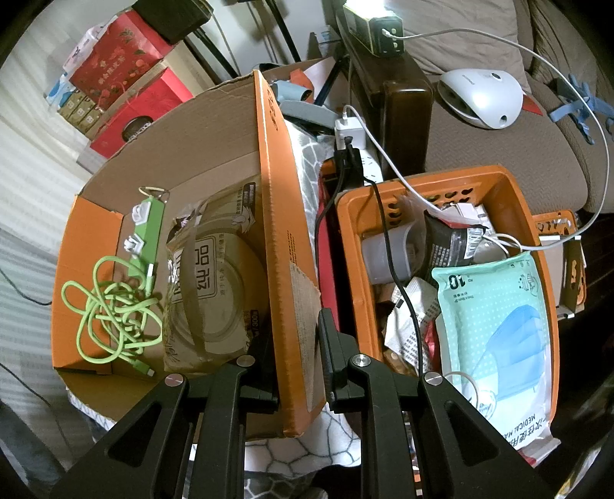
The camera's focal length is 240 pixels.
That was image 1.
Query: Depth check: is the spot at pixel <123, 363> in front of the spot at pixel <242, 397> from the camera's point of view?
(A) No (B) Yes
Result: (A)
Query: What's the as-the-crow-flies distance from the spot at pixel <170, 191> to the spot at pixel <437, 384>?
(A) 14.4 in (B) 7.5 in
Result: (A)
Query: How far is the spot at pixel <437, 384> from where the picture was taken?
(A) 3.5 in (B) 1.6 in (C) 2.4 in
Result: (C)
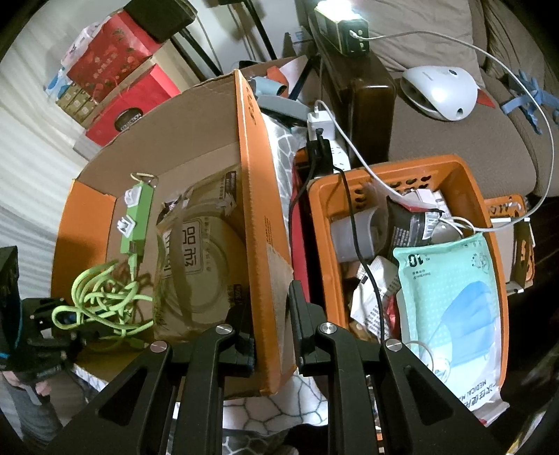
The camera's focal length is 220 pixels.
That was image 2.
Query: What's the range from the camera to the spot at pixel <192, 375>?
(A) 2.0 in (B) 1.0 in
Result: (A)
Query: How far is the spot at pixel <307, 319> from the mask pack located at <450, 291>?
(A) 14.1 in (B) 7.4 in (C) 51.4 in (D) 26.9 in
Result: (B)
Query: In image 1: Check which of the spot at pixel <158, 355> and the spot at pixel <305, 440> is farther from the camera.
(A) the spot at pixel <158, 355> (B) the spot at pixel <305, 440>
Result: (A)
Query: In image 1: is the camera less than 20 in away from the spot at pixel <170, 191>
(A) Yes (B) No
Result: (A)
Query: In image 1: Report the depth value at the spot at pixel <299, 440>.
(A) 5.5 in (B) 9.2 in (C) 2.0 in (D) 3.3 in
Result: (A)
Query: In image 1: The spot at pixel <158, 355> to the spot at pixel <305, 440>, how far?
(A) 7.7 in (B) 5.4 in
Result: (A)
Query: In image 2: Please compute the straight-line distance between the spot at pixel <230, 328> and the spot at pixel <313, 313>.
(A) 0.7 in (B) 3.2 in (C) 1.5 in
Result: (C)
